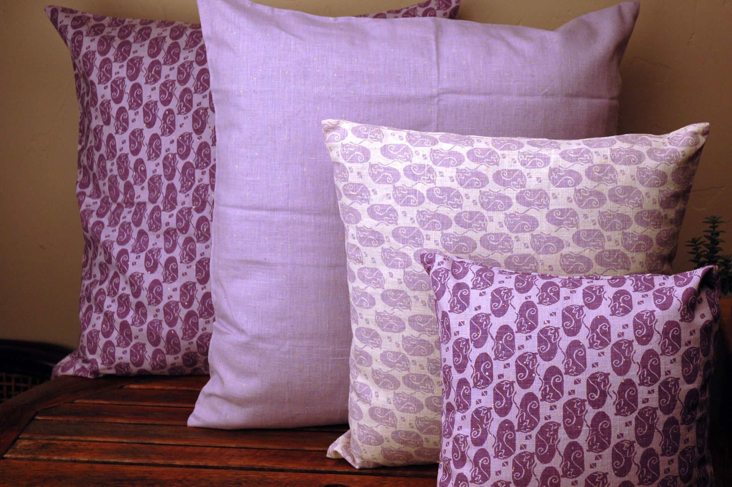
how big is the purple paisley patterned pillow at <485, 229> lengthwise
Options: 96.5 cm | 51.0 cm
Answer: 51.0 cm
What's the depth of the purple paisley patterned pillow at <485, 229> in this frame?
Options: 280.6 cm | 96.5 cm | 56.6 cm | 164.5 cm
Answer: 96.5 cm
